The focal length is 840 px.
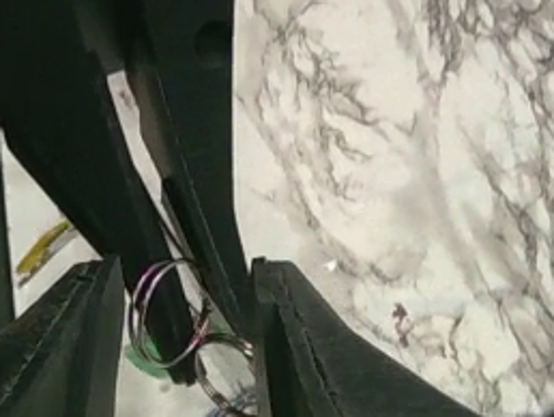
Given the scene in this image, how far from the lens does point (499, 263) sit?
51.2 cm

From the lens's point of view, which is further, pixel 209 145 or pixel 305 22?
pixel 305 22

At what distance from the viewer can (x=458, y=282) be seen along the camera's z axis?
1.641 feet

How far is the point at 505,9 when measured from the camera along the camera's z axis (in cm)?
60.0

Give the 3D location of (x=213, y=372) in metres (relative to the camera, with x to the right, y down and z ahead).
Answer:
(-0.033, 0.085, 0.441)

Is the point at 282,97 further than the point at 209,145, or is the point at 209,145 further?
the point at 282,97

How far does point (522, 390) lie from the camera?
482 millimetres

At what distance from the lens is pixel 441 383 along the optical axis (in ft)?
1.546

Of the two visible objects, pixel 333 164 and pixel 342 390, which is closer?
pixel 342 390

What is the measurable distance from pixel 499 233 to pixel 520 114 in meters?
0.091

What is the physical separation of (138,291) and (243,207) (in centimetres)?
31.0

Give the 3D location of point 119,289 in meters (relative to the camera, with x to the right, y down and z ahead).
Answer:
(-0.031, 0.016, 0.166)

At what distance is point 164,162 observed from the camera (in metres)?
0.170

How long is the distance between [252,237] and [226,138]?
313mm

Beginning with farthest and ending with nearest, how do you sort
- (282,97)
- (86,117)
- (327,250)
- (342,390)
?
(282,97)
(327,250)
(86,117)
(342,390)

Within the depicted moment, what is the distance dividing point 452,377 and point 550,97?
0.214 metres

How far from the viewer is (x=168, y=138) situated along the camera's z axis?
163 mm

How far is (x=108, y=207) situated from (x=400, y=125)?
15.41 inches

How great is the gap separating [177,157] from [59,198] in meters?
0.025

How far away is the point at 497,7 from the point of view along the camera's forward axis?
599 mm

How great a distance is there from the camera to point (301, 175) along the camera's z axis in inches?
19.82

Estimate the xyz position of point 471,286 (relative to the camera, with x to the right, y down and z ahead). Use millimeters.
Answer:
(112, 45, 501)

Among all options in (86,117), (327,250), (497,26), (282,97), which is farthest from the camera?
(497,26)
